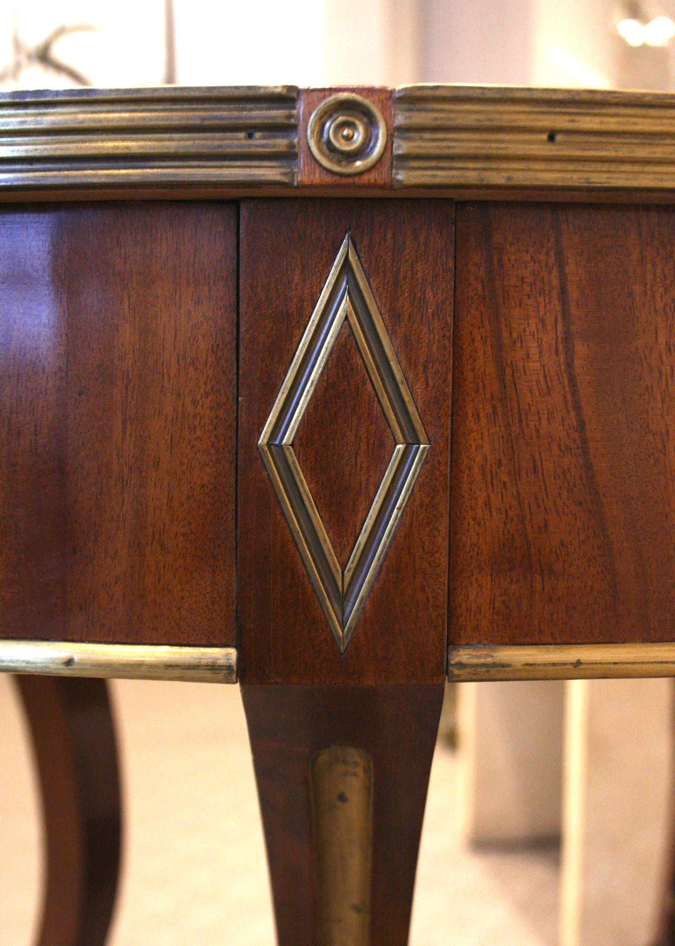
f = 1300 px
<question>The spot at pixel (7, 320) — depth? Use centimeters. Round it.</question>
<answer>That's 37 cm.</answer>
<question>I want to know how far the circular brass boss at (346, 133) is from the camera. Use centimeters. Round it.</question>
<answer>It's about 35 cm away.</answer>
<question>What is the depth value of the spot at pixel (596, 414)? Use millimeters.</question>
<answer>370 mm.</answer>
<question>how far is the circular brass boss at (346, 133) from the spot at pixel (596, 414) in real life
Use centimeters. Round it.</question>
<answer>About 10 cm apart.</answer>
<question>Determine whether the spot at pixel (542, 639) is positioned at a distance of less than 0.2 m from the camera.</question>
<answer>no</answer>
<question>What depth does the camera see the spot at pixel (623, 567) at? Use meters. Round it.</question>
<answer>Approximately 0.37 m.</answer>
